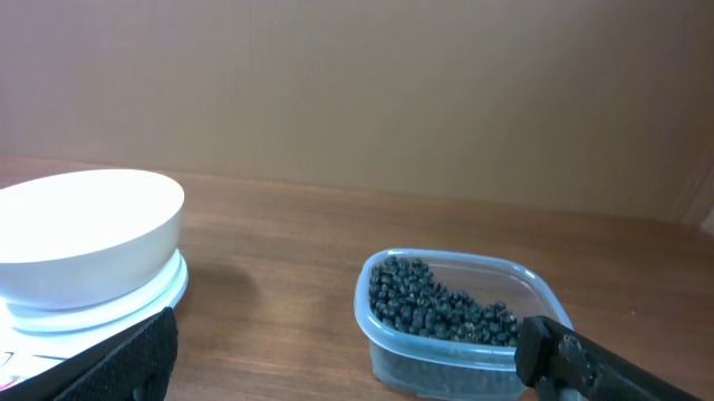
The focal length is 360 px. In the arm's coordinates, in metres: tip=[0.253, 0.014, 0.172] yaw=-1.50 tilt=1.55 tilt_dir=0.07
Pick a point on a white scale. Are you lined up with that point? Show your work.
White scale: pixel (46, 335)
Spot straight below the gripper: below the picture
Gap right in the picture: about -0.229 m
Gap up in the picture: about 0.135 m
Picture right, in the arm's axes = (cos(yaw), sin(yaw)) = (cos(-1.50), sin(-1.50)) = (0.071, -0.997)
Picture up, in the arm's axes = (-sin(yaw), cos(yaw)) = (0.997, 0.071)
Move = gap right * picture right + gap up * picture up = -0.229 * (0.071, -0.997) + 0.135 * (0.997, 0.071) = (0.118, 0.238) m
Target = tip + move = (0.253, 0.014) + (0.118, 0.238) = (0.371, 0.252) m
Distance to move = sqrt(0.118^2 + 0.238^2) = 0.266 m
Lined up (within 0.02 m)? 0.266 >= 0.02, so no
